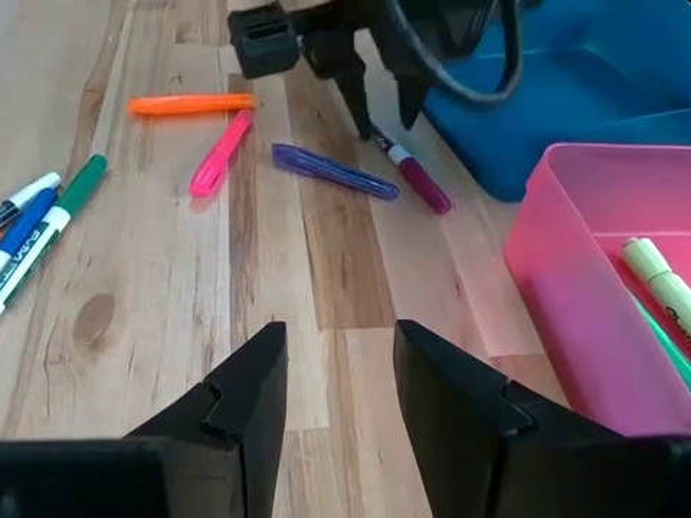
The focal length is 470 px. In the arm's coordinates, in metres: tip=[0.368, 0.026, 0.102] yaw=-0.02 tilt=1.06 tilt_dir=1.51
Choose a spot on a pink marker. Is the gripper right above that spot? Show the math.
Pink marker: pixel (208, 180)
Where the gripper would land: (307, 475)
Gap right in the image ≈ -0.061 m
Gap up in the image ≈ 0.162 m
Image right, in the arm's axes = (cos(yaw), sin(yaw)) = (cos(-0.02), sin(-0.02)) = (1.000, -0.020)
Image up, in the arm's axes = (-sin(yaw), cos(yaw)) = (0.020, 1.000)
Move = gap right × image right + gap up × image up = -0.061 × (1.000, -0.020) + 0.162 × (0.020, 1.000) = (-0.058, 0.163) m
New position = tip + move = (0.368, 0.026) + (-0.058, 0.163) = (0.310, 0.189) m
Length of the move = √((-0.058)² + 0.163²) = 0.173 m
Lined up (within 0.02 m)? 0.173 ≥ 0.02, so no
